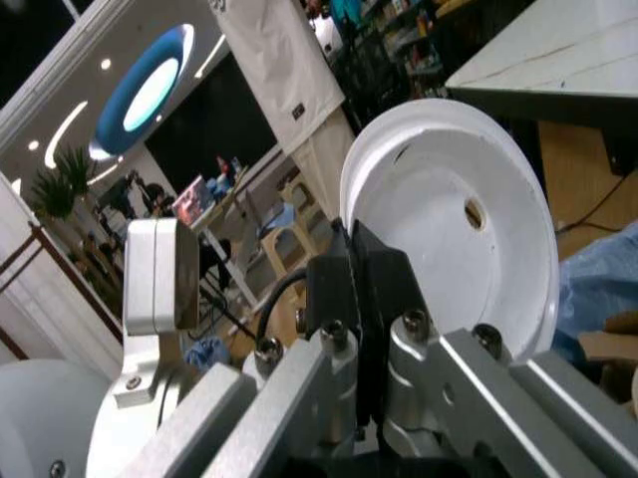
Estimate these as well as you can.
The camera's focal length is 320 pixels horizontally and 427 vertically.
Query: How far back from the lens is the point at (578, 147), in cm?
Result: Estimated at 154.9cm.
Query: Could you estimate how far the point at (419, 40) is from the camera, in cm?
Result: Estimated at 288.0cm.
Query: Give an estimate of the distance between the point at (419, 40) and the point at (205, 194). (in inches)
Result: Looks like 83.7in.
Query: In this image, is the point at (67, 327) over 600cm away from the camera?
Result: nope
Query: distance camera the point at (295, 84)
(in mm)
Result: 1150mm or so.
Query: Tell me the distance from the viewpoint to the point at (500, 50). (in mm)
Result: Roughly 619mm.
